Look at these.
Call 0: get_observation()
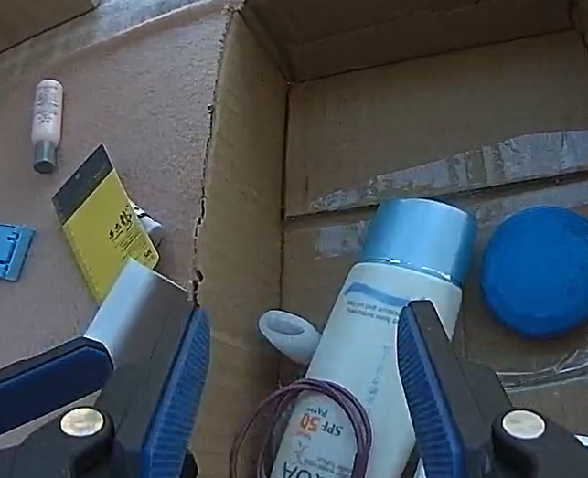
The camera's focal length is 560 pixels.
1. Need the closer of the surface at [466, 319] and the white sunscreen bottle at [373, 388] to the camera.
the white sunscreen bottle at [373, 388]
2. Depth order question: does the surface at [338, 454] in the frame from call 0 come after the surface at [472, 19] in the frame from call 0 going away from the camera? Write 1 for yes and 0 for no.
0
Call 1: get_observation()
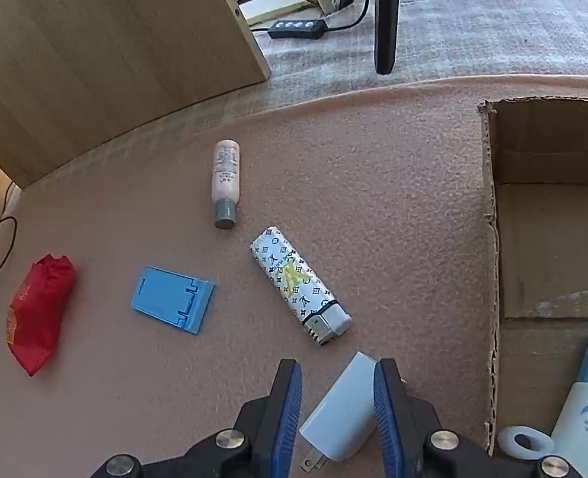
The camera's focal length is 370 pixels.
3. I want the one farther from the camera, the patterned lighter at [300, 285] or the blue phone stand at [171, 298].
the blue phone stand
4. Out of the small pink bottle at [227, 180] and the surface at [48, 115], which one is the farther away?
the surface at [48, 115]
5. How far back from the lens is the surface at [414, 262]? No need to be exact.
193 mm
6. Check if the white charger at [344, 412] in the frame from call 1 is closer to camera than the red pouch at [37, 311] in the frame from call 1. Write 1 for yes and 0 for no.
1
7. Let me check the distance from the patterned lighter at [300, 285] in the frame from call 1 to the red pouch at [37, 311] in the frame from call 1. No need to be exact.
271 mm
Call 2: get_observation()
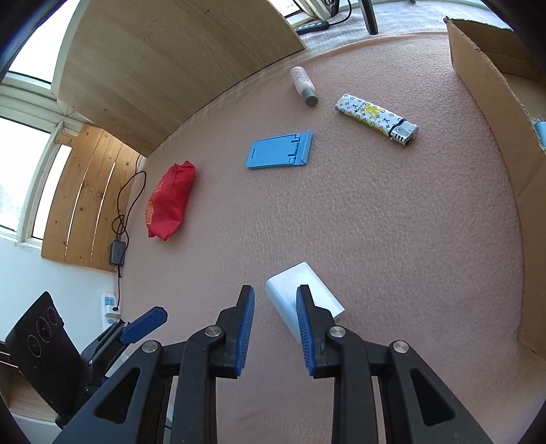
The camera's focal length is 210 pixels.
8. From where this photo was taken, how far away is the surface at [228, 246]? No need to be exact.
224 mm
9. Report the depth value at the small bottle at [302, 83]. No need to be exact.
188 mm
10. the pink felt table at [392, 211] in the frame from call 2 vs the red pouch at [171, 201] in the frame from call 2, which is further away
the red pouch
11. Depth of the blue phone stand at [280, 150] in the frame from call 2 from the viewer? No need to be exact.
202 mm
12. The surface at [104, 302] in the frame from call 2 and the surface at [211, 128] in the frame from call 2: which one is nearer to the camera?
the surface at [211, 128] in the frame from call 2
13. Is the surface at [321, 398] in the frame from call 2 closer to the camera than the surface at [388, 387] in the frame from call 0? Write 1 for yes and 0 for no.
1
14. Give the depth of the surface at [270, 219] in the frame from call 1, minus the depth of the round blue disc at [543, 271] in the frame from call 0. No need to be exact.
55 mm
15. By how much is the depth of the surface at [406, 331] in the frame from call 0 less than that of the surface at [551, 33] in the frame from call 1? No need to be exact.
111 mm
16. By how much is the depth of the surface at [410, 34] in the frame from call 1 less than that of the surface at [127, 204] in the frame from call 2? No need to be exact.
272 mm
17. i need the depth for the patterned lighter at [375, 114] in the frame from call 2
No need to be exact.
140 mm
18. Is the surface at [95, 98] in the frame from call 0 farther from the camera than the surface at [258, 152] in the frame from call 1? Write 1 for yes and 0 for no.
1
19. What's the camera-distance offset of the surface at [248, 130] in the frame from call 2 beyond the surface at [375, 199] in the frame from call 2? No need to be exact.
107 mm
